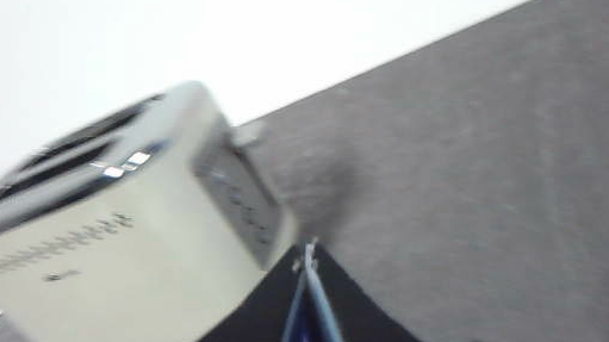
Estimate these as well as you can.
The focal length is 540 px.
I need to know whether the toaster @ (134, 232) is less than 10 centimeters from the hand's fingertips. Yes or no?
no
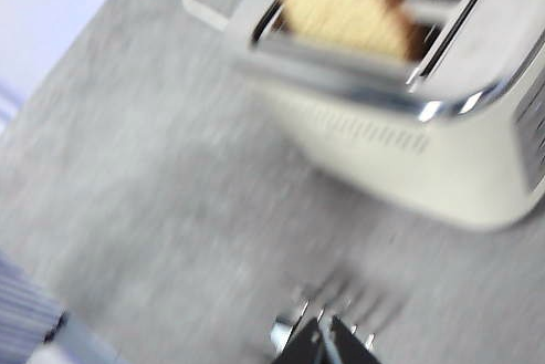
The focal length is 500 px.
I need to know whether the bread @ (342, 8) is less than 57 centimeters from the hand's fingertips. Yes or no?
yes
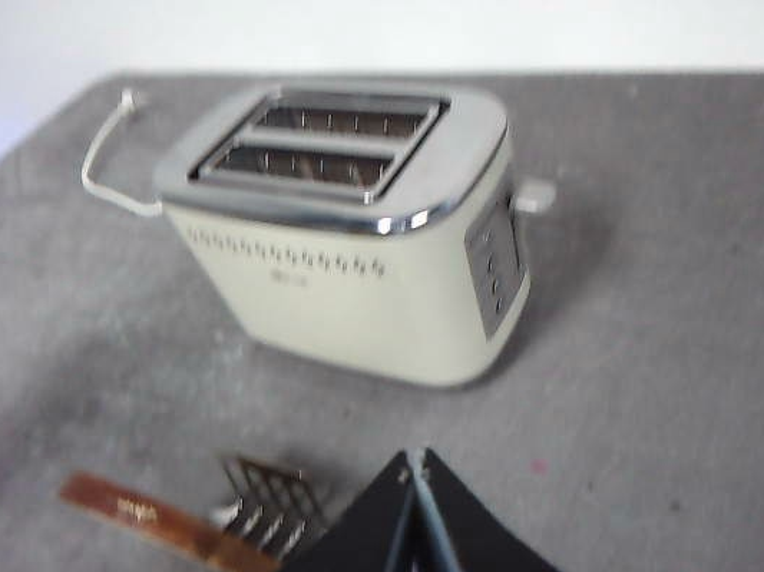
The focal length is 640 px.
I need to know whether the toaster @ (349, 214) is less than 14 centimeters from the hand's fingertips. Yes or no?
no
